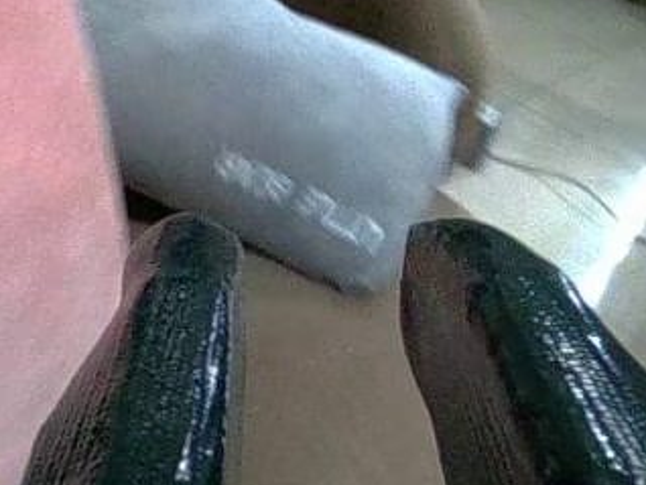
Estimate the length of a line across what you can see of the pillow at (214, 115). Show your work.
Real size ≈ 19.8 cm
Endpoints: (161, 200), (284, 6)
Apparent size = √((284 - 161)² + (200 - 6)²) = 230 px
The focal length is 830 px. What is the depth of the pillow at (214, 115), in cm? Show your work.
Depth = focal length · real size / apparent size = 830 · 19.8 / 230 = 71.5 cm
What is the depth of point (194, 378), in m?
0.066
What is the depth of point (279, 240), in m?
0.687
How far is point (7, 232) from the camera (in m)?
0.345
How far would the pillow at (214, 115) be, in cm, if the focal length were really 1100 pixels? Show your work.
Depth = focal length · real size / apparent size = 1100 · 19.8 / 230 = 94.7 cm
